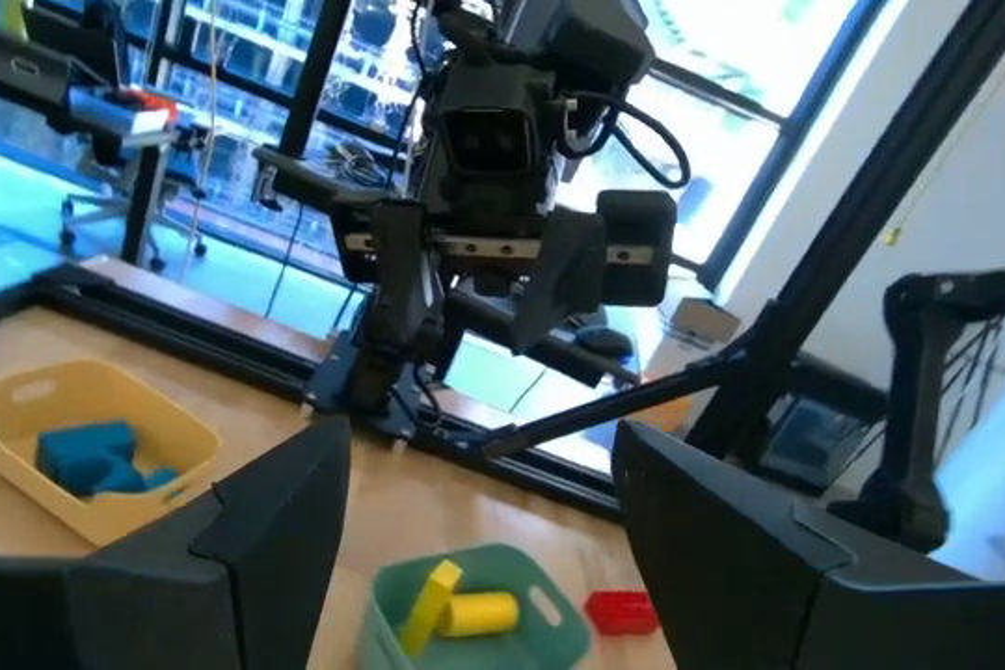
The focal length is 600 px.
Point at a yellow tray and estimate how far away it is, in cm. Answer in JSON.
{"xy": [58, 397], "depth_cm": 46.6}
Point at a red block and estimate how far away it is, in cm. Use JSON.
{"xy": [620, 611], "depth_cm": 53.1}
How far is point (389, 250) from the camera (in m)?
0.344
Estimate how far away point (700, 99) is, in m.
3.081
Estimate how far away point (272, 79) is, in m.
3.123
